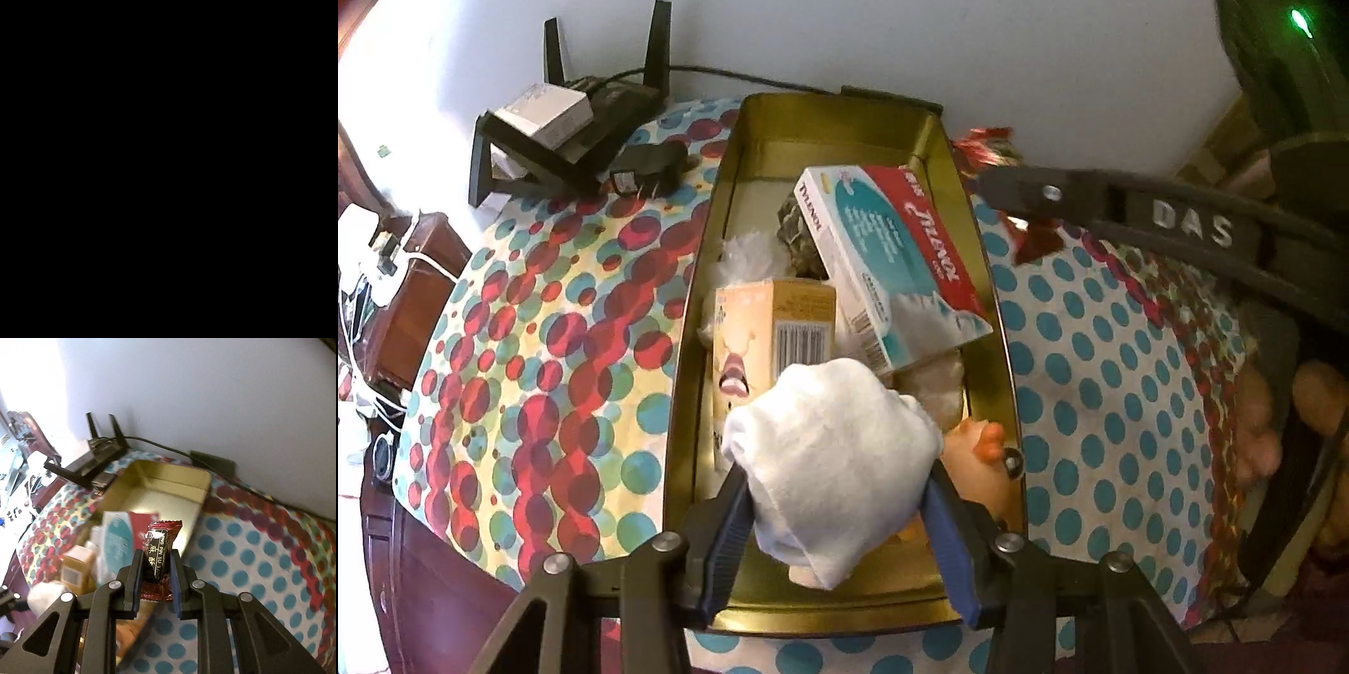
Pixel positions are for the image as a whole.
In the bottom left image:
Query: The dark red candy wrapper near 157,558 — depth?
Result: 0.111 metres
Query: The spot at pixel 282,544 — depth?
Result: 0.196 metres
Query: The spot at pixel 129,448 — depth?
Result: 0.415 metres
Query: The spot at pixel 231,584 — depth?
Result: 0.183 metres
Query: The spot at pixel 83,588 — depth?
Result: 0.145 metres
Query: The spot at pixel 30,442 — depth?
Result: 0.871 metres
